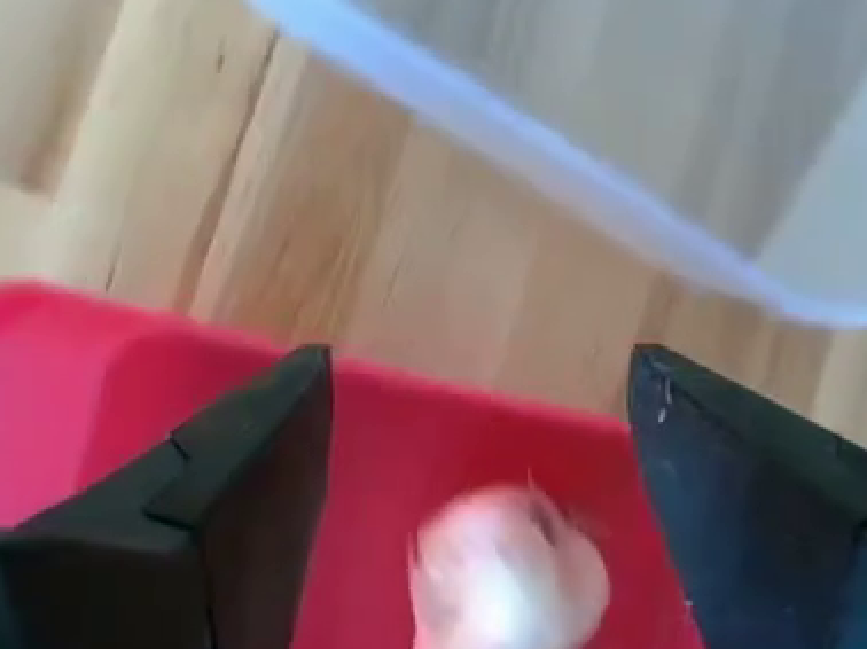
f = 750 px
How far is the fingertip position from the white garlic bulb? 77 millimetres
